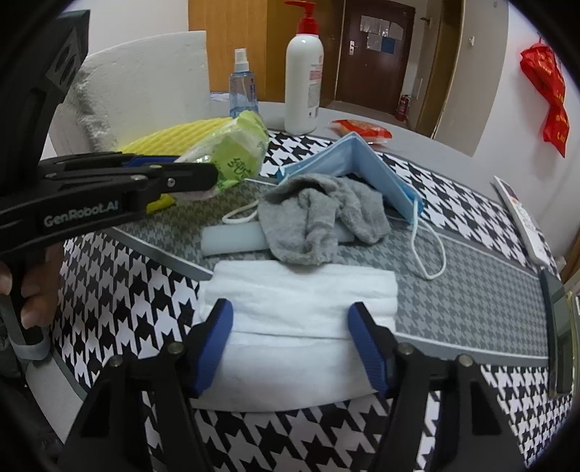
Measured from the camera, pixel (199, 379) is 0.06 m away.
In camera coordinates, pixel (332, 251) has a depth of 0.13 m.
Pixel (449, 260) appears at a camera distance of 0.15 m.
